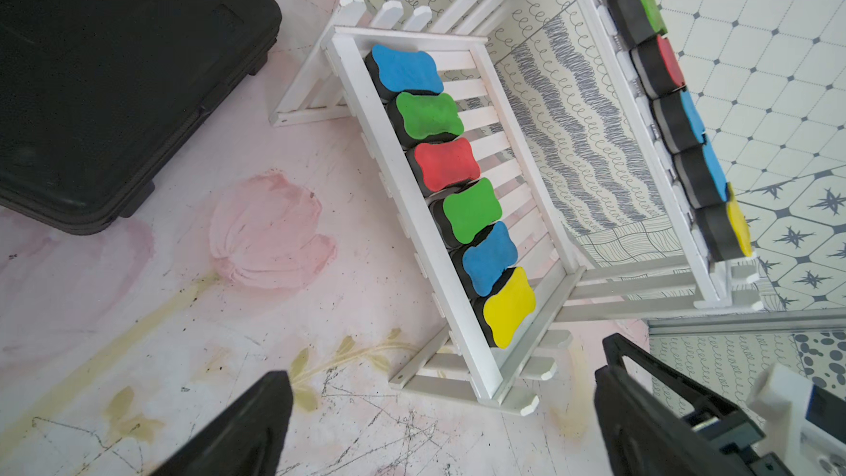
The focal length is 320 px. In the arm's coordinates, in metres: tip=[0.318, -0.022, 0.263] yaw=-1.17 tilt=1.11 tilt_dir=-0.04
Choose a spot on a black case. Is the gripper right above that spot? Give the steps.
Black case: at (114, 73)
Where the gripper would land: (245, 387)
Gap right in the image ≈ -0.135 m
Gap up in the image ≈ 0.168 m
Image right, in the arm's axes = (cos(yaw), sin(yaw)) = (cos(-1.17), sin(-1.17)) = (0.390, -0.921)
Image up, in the arm's axes = (-sin(yaw), cos(yaw)) = (0.921, 0.390)
Move = gap right * image right + gap up * image up = -0.135 * (0.390, -0.921) + 0.168 * (0.921, 0.390) = (0.102, 0.190) m
Target = tip + move = (0.318, -0.022) + (0.102, 0.190) = (0.420, 0.168) m
Distance to move = sqrt(0.102^2 + 0.190^2) = 0.216 m
Lined up (within 0.02 m)? 0.216 >= 0.02, so no
